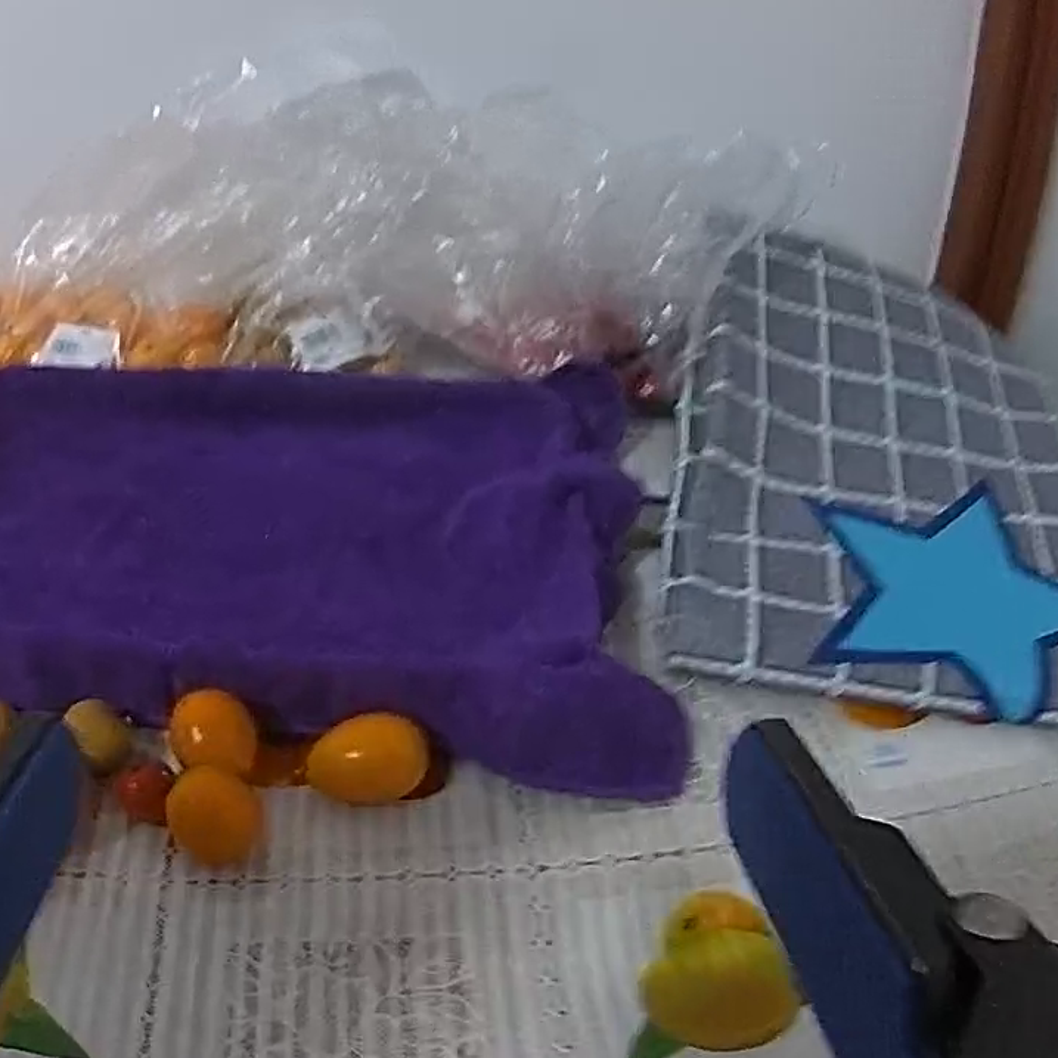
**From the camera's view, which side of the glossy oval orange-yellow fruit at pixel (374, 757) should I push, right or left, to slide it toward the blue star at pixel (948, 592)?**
left

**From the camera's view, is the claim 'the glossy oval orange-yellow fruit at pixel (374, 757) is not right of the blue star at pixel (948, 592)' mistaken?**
no

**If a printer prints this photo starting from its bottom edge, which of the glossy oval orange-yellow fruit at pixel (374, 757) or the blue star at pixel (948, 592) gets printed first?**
the glossy oval orange-yellow fruit

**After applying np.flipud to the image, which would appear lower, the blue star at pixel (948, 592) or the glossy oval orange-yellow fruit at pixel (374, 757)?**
the blue star

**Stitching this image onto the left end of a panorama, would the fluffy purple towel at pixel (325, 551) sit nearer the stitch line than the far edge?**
no

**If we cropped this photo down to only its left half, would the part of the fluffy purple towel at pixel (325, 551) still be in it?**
yes

